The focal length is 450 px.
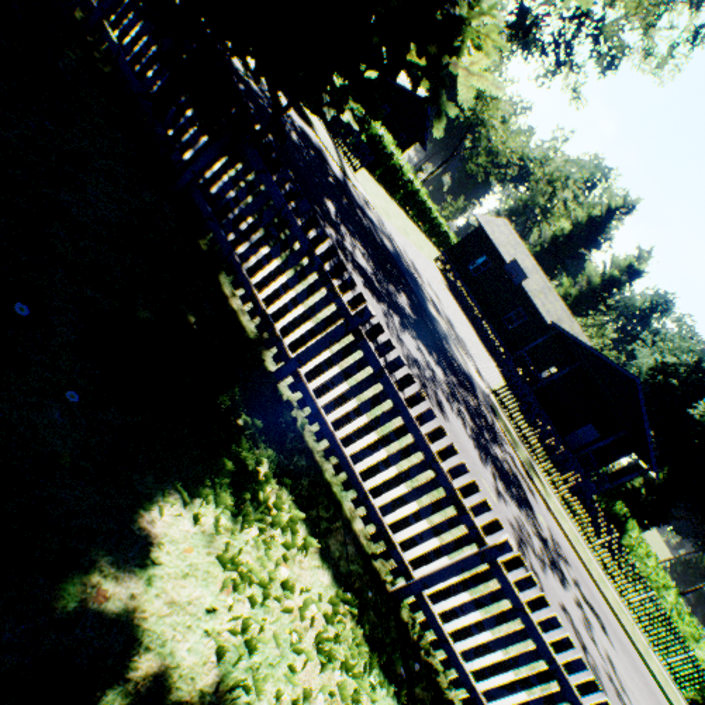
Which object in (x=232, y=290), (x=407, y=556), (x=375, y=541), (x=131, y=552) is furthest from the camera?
(x=232, y=290)

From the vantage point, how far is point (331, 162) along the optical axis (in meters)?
18.0

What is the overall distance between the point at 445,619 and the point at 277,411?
256 cm

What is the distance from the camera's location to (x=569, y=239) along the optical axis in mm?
61469

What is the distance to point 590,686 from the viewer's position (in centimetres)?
371

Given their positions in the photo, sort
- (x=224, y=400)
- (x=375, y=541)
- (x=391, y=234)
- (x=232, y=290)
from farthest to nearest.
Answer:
(x=391, y=234)
(x=232, y=290)
(x=375, y=541)
(x=224, y=400)

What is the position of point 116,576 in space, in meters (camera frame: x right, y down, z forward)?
(-1.23, 1.17, 2.35)

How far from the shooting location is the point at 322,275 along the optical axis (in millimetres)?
4647

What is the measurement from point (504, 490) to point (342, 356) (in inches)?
326

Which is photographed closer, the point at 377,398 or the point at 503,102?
the point at 377,398

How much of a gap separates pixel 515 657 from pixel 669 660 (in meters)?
19.1

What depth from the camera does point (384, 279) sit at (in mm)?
13555

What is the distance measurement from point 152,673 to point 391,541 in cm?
255

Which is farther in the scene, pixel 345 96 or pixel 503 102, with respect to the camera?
pixel 503 102

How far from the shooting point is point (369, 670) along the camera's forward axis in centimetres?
344

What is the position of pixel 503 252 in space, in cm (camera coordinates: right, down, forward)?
(1137, -747, 3377)

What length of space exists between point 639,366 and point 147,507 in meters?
50.4

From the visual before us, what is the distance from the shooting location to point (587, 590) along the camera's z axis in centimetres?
1284

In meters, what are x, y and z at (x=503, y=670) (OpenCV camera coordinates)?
(1.39, 2.92, 3.97)

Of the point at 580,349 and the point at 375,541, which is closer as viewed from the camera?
the point at 375,541

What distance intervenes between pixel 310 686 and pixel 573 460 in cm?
2941

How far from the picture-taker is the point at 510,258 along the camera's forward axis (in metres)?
34.2

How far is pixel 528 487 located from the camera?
14271 millimetres
